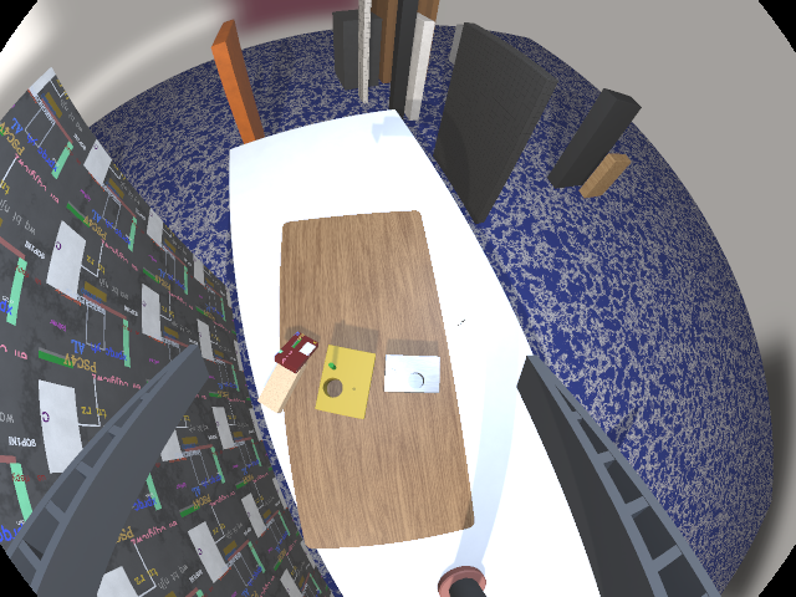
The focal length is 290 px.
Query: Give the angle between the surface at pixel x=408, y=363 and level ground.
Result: Approx. 0°
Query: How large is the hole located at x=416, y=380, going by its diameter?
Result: Approx. 2.7 cm
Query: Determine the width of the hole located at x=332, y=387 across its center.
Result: Approx. 3.2 cm
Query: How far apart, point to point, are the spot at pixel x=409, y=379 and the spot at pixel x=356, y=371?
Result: Approx. 9.3 cm
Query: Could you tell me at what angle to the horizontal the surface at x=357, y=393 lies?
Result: Approx. 2°
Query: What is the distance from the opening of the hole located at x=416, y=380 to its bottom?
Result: Approx. 1.5 cm
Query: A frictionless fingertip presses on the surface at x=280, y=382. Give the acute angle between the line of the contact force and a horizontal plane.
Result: Approx. 90°
